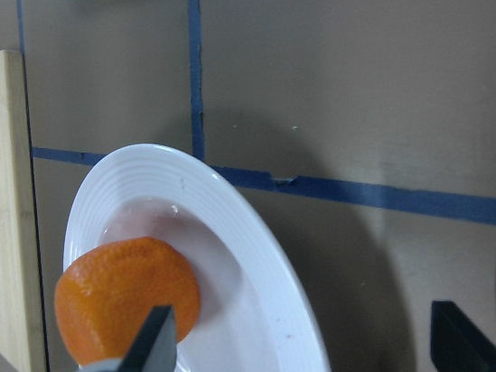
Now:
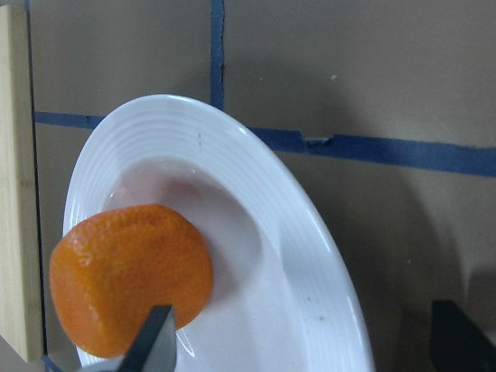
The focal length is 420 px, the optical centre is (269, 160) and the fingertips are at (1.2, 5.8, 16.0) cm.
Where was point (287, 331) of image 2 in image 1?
[265, 347]
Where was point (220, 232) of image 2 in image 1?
[205, 260]
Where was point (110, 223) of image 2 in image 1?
[107, 256]
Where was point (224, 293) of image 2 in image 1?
[210, 314]
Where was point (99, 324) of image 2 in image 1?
[100, 346]
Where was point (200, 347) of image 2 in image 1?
[192, 362]
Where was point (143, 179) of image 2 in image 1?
[134, 214]
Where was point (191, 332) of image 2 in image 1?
[184, 349]
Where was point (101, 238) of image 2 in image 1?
[100, 271]
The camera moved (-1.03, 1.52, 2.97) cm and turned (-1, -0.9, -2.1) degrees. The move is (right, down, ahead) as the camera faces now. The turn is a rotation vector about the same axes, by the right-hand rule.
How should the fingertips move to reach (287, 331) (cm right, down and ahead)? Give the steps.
Same point in image 1: (265, 347)
Lens distortion: small
Without the rotation = (265, 347) rotated by (1, 0.9, 2.1) degrees = (265, 338)
Parallax in x = 265 - 287 = -22 px
Pixels from centre = 265 - 269 = -4 px
Depth = (focal length · move right - pixels from centre · move ahead) / parallax = (420 · (-1.03) - (-4) · 2.97) / (-22) = (-432.6 - (-11.88)) / (-22) = -420.72 / (-22) = 19.1 cm
Right of the camera = (x - centre x) · depth / focal length = (287 - 269) · 19.1 / 420 = 0.8 cm
Down from the camera = (y - centre y) · depth / focal length = (331 - 160) · 19.1 / 420 = 7.8 cm
Offset = (right, down, depth) - fingertips = (0.8, 7.8, 19.1) - (1.2, 5.8, 16.0) = (-0.4, 2.0, 3.1) cm
Between the fingers? no
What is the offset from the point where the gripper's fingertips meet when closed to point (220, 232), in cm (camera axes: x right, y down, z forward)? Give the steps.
Same point in image 1: (205, 260)
Lens distortion: small
Without the rotation = (205, 260) rotated by (1, 0.9, 2.1) degrees = (209, 250)
Parallax in y = 250 - 232 = 18 px
Pixels from centre = 250 - 160 = 90 px
Depth = (focal length · move down - pixels from centre · move ahead) / parallax = (420 · 1.52 - 90 · 2.97) / 18 = (638.4 - 267.3) / 18 = 371.1 / 18 = 20.6 cm
Right of the camera = (x - centre x) · depth / focal length = (220 - 269) · 20.6 / 420 = -2.4 cm
Down from the camera = (y - centre y) · depth / focal length = (232 - 160) · 20.6 / 420 = 3.5 cm
Offset = (right, down, depth) - fingertips = (-2.4, 3.5, 20.6) - (1.2, 5.8, 16.0) = (-3.6, -2.3, 4.6) cm
Between the fingers? no
